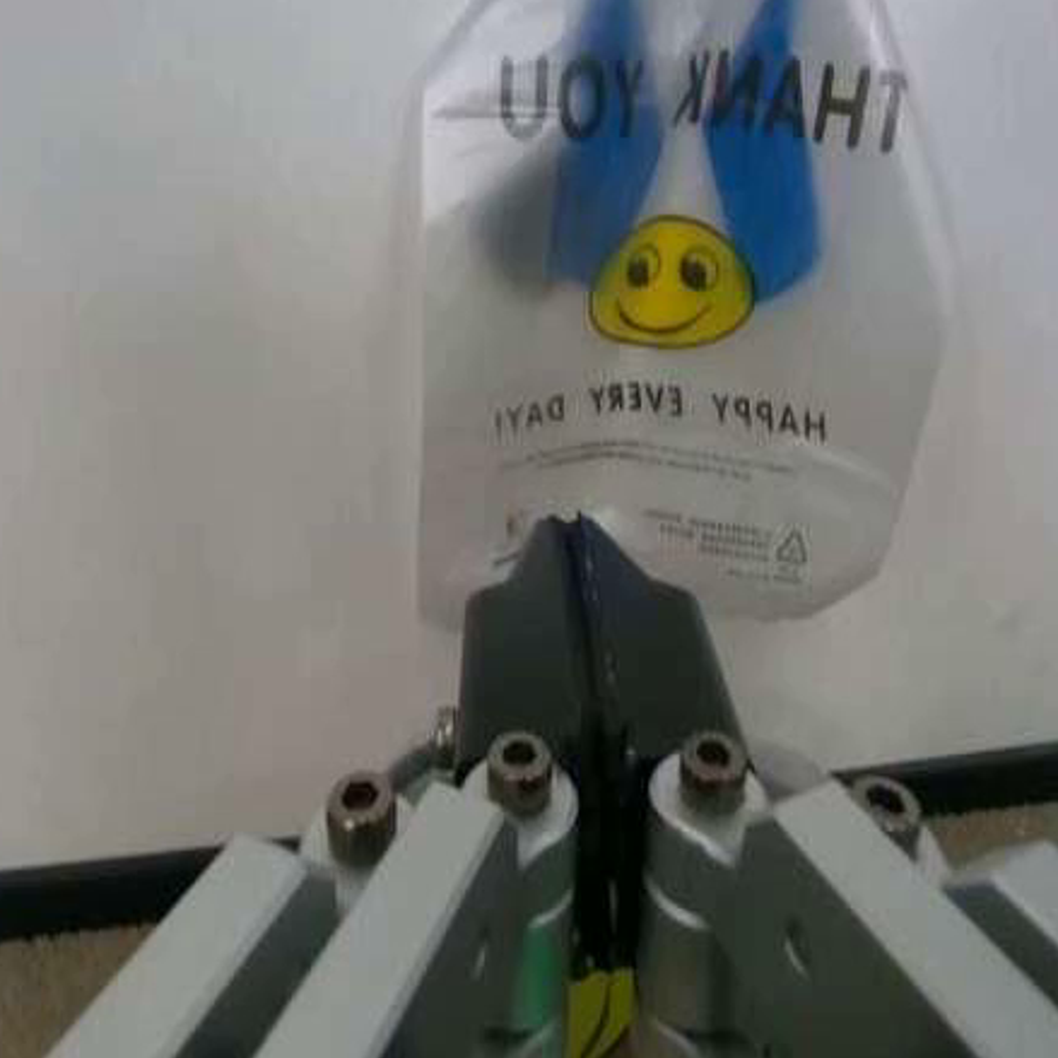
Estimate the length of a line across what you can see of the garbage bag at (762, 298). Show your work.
True span ≈ 29.1 cm
Edge pixels: (423, 301), (951, 297)
Span in the image = √((951 − 423)² + (301 − 297)²) = 528 px
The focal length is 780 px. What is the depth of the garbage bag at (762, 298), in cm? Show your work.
Distance = focal length × true span / span in the image = 780 × 29.1 / 528 = 43.0 cm
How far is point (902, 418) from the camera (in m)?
0.462
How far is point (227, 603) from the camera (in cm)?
51.0
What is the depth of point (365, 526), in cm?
50.5
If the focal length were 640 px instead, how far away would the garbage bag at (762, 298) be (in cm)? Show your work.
Distance = focal length × true span / span in the image = 640 × 29.1 / 528 = 35.3 cm
